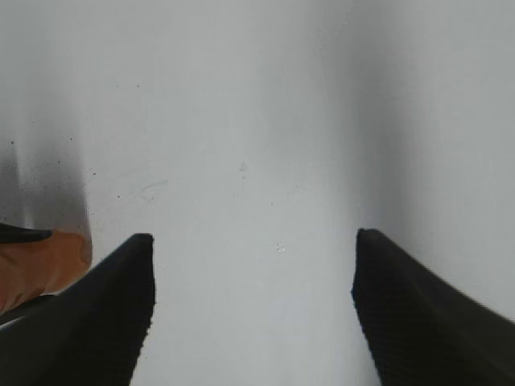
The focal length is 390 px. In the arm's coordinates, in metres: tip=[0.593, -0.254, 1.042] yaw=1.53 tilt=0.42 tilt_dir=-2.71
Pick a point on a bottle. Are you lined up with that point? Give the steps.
Bottle: pixel (40, 260)
Spot straight below the gripper: (305, 190)
Offset right in the picture ≈ -0.230 m
Offset up in the picture ≈ -0.060 m
Picture right, in the arm's axes = (cos(yaw), sin(yaw)) = (cos(1.53), sin(1.53)) = (0.041, 0.999)
Picture up, in the arm's axes = (-sin(yaw), cos(yaw)) = (-0.999, 0.041)
Move = offset right · picture right + offset up · picture up = -0.230 · (0.041, 0.999) + (-0.060) · (-0.999, 0.041) = (0.051, -0.232) m
Target = tip + move = (0.593, -0.254) + (0.051, -0.232) = (0.644, -0.486) m
Length of the move = √(0.051² + (-0.232)²) = 0.238 m
Lined up (within 0.02 m)? 0.238 ≥ 0.02, so no
